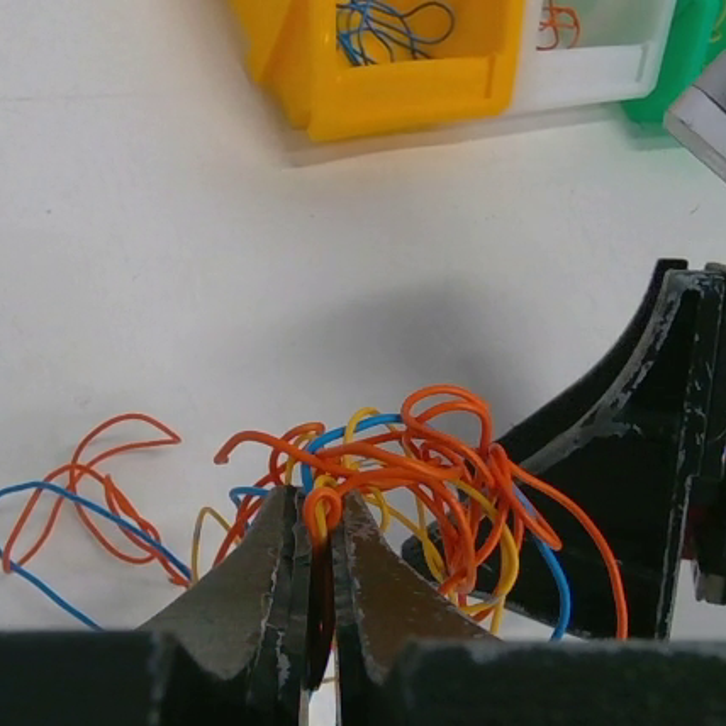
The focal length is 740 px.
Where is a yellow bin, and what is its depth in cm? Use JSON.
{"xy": [345, 100], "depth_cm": 32.0}
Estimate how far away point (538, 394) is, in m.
0.35
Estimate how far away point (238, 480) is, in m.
0.28
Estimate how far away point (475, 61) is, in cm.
34.9
